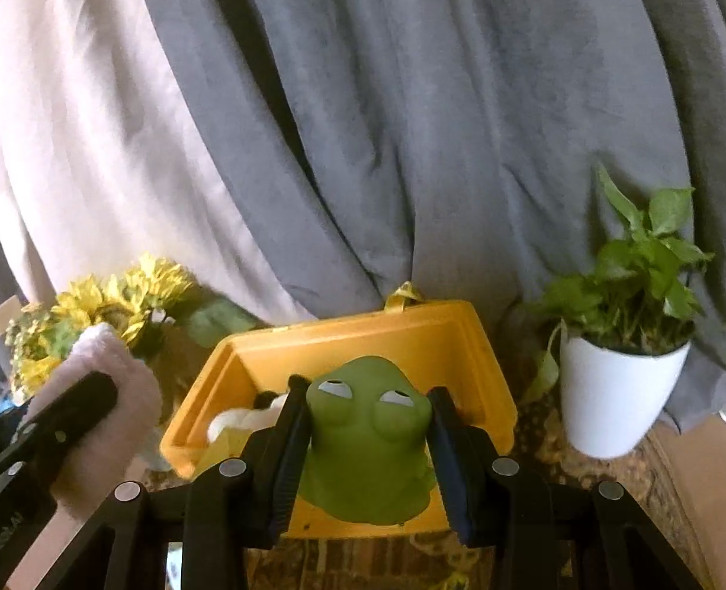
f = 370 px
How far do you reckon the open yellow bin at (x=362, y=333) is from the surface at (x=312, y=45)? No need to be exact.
0.31 meters
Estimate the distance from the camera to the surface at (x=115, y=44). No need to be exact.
0.31 meters
